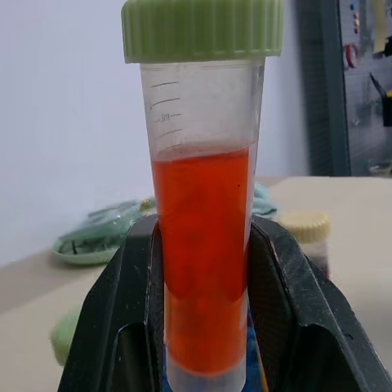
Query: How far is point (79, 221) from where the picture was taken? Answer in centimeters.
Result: 65.7 cm
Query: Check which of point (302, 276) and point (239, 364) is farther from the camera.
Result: Point (239, 364)
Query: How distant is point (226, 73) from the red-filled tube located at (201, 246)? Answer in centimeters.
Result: 4.0 cm
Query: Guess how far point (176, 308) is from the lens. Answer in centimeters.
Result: 9.0 cm
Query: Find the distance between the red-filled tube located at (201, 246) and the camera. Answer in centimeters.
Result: 7.8 cm
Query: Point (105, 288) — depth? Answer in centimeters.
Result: 6.4 cm
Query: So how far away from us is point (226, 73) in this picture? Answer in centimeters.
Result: 6.6 cm
